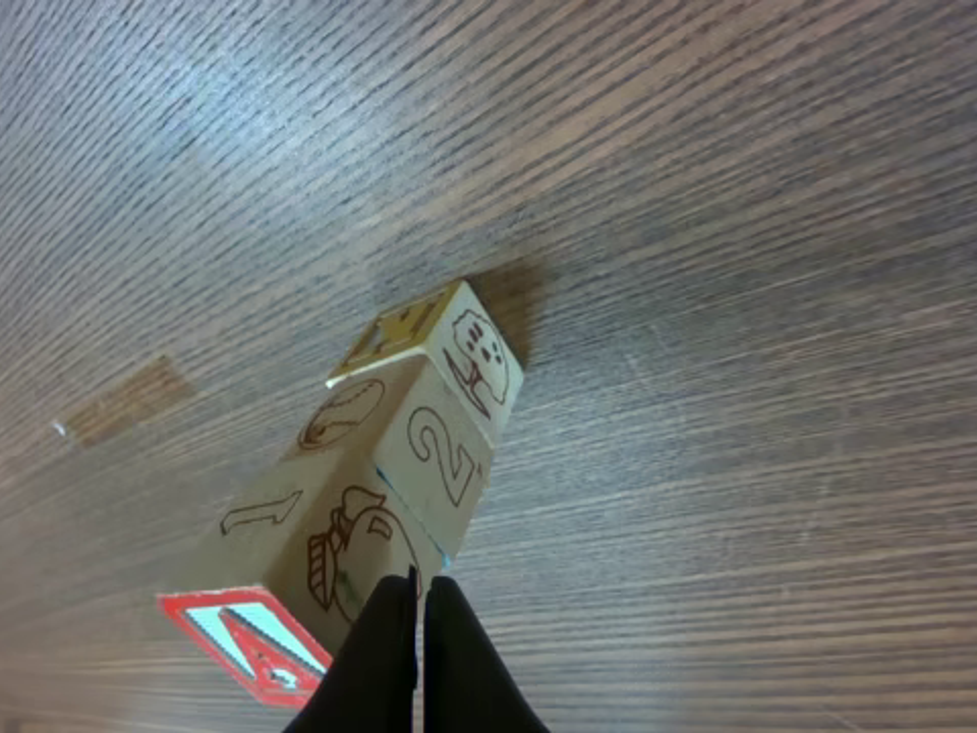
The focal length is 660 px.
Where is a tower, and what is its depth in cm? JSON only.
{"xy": [383, 489], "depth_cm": 11.4}
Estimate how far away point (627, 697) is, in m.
0.23
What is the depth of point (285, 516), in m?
0.10
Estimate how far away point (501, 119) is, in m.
0.13
